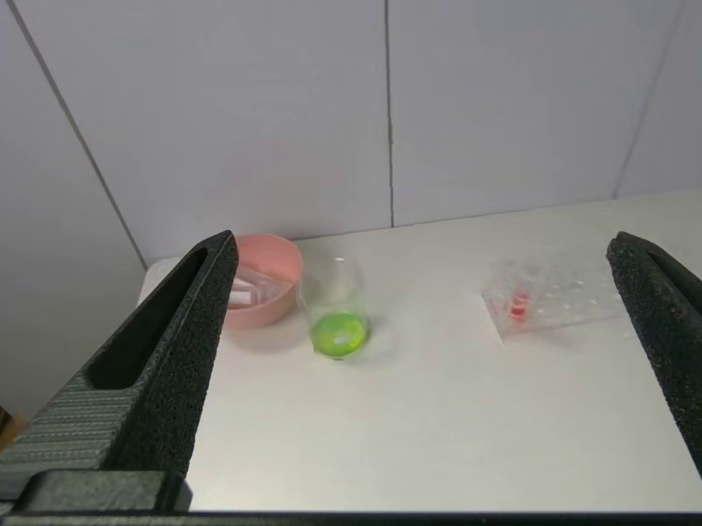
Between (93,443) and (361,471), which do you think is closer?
(93,443)

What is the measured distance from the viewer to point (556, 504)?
0.455 metres

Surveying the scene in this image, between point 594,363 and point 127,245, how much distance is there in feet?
2.261

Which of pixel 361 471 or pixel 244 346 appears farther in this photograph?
pixel 244 346

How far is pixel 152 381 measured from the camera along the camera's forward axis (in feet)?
0.262

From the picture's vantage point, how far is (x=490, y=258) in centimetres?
71.6

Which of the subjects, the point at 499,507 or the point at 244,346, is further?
the point at 244,346

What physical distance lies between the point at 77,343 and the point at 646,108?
3.463 feet

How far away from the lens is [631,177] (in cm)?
78.1

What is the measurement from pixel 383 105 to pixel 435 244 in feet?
0.766

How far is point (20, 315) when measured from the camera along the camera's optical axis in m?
0.835

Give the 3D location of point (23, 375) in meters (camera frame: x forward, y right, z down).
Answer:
(0.956, -0.632, 0.218)

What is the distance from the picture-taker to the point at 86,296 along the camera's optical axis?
818 mm

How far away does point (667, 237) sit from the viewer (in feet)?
2.336

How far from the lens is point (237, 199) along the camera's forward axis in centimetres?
71.6

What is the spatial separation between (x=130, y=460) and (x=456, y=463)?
485 mm

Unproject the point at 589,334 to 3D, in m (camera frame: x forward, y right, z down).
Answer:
(0.598, 0.314, 0.095)

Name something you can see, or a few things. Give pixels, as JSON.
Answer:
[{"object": "beaker", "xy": [338, 315]}]
